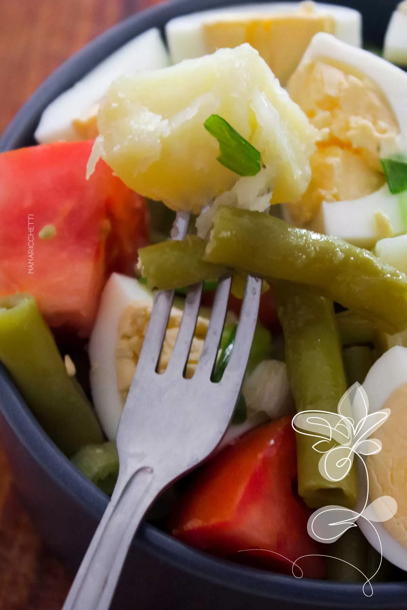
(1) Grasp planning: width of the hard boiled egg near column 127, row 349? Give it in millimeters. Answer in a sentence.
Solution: The breadth of the hard boiled egg near column 127, row 349 is about 34 millimeters.
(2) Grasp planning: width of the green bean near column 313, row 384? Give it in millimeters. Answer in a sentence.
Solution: The breadth of the green bean near column 313, row 384 is about 12 millimeters.
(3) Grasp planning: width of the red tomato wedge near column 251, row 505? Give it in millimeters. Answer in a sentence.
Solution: The breadth of the red tomato wedge near column 251, row 505 is about 27 millimeters.
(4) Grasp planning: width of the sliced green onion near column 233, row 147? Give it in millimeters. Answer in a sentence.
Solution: The breadth of the sliced green onion near column 233, row 147 is about 7 millimeters.
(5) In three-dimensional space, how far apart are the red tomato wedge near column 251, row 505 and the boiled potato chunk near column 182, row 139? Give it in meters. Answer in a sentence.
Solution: The real-world distance between the red tomato wedge near column 251, row 505 and the boiled potato chunk near column 182, row 139 is approximately 0.077 meters.
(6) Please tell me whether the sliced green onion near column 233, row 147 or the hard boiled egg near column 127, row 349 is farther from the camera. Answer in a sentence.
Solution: Comparing the hard boiled egg near column 127, row 349 and the sliced green onion near column 233, row 147, the more distant object is the hard boiled egg.
